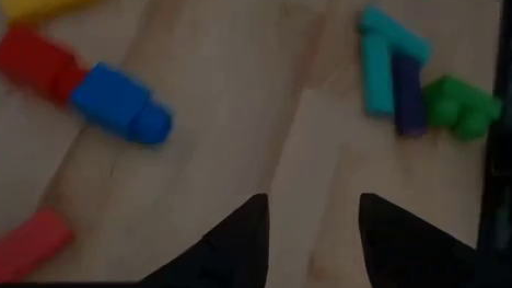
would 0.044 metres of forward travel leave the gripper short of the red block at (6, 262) Yep
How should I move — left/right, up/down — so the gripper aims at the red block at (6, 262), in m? 0.168 to the left, then 0.072 down
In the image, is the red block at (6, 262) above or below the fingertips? Below
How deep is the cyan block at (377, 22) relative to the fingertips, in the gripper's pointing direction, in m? 0.257
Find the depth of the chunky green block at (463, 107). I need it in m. 0.320
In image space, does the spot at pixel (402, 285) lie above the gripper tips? Nope
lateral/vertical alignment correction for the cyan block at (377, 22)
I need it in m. 0.076 to the right, then 0.055 up
